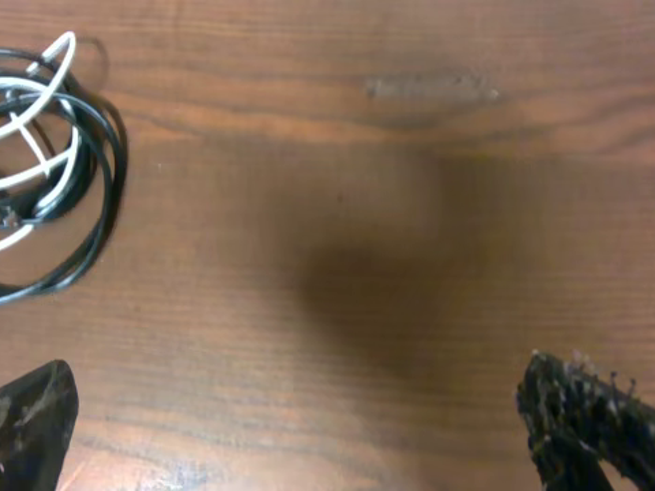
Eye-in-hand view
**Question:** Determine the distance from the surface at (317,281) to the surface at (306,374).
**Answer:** 48 millimeters

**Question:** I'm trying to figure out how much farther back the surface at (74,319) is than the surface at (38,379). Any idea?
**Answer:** 142 millimeters

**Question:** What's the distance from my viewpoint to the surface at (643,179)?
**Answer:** 270 millimeters

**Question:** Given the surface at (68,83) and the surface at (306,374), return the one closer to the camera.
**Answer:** the surface at (306,374)

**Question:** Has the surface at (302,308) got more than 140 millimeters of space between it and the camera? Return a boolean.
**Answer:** true

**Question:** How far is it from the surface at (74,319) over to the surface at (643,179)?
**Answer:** 328 millimeters

